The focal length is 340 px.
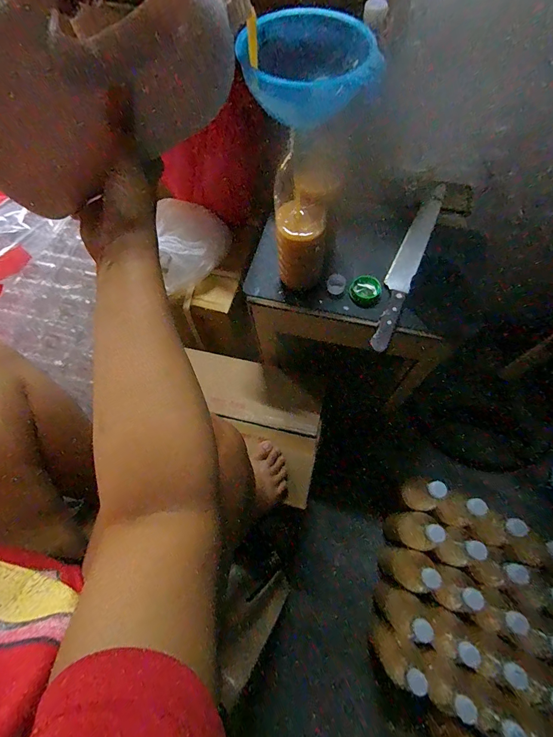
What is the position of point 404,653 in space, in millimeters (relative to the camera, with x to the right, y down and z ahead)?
(244, 543, 651)

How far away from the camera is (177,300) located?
800 mm

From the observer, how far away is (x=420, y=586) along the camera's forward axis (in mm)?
703

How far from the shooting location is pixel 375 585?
2.587 feet

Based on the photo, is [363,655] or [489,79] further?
[363,655]

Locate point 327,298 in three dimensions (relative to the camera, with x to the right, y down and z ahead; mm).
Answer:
(89, -123, 601)

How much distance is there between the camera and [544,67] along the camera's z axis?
0.551 metres

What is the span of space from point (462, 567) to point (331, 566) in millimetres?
305

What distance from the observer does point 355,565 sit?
837 mm

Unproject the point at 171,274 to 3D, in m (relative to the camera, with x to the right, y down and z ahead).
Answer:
(-0.233, -0.208, 0.760)

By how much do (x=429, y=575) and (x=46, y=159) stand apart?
79.6 cm

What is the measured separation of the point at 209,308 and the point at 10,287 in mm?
375

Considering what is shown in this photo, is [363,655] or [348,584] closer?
[363,655]

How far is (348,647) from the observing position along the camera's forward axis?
0.731 metres

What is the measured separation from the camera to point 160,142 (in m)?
0.317

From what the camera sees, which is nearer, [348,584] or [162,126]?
[162,126]

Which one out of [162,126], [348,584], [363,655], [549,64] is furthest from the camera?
[348,584]

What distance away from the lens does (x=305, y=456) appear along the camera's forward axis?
27.23 inches

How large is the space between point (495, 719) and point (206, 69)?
103.2cm

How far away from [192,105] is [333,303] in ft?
1.177

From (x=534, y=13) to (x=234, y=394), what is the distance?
805mm

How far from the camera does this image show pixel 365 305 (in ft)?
1.885

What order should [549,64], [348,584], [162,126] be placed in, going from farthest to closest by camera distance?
[348,584]
[549,64]
[162,126]
